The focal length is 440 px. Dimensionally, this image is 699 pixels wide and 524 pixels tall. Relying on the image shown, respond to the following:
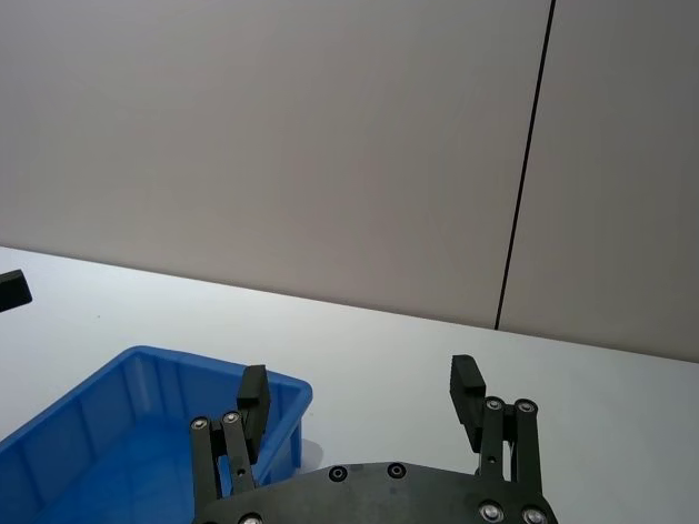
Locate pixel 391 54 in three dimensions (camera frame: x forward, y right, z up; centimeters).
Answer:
(48.8, 4.7, 23.2)

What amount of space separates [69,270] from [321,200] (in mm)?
436

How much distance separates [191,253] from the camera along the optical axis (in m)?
0.671

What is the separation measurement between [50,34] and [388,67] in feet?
1.553

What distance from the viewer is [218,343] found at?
527 millimetres

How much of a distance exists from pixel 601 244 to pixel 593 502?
0.908ft

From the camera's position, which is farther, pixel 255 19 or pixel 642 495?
pixel 255 19

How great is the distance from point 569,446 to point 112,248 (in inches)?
27.37

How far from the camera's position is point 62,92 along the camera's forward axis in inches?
24.44

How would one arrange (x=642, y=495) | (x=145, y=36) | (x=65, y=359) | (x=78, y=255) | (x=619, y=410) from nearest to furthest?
1. (x=642, y=495)
2. (x=619, y=410)
3. (x=65, y=359)
4. (x=145, y=36)
5. (x=78, y=255)

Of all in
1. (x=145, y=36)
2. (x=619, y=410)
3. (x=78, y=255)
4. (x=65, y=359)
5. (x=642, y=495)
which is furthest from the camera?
(x=78, y=255)

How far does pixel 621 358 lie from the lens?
1.699 feet

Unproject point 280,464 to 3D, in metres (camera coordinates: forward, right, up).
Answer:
(0.321, -0.051, -0.150)

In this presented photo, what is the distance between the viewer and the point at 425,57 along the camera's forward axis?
1.572 ft

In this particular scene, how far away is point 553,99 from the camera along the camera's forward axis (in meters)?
0.457

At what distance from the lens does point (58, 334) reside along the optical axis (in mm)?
531

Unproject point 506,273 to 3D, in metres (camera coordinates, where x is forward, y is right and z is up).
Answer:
(0.546, 0.195, -0.015)

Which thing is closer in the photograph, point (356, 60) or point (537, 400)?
point (537, 400)

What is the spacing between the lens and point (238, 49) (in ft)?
1.760

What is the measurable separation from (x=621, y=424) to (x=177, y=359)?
42.1cm

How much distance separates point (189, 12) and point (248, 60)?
9.4cm

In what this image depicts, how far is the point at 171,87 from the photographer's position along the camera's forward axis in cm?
57.6
